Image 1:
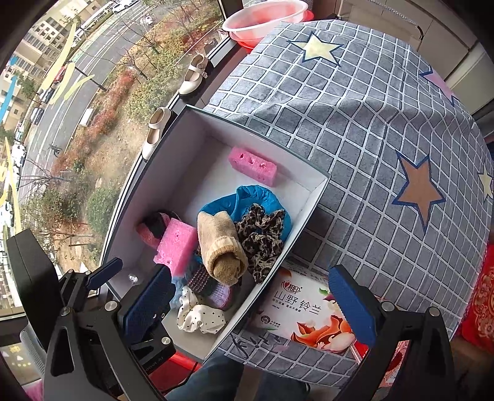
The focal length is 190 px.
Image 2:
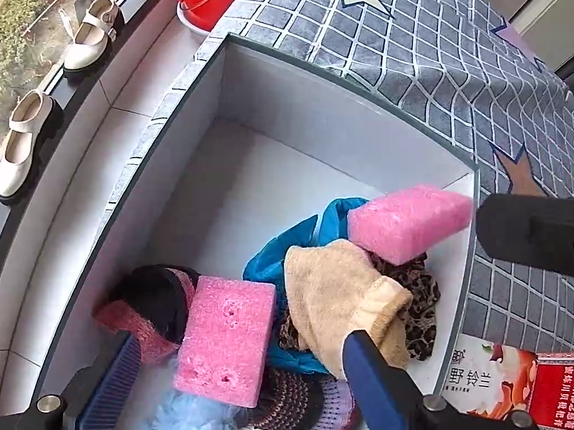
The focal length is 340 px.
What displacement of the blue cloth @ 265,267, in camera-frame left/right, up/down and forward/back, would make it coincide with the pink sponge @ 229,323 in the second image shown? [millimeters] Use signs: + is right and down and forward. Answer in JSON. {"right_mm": -22, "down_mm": 29, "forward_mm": -31}
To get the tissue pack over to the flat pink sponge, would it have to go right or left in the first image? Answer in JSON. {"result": "left"}
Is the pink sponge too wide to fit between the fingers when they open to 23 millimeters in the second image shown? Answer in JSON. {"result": true}
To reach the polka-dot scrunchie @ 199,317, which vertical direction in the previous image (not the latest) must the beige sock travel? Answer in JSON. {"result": "down"}
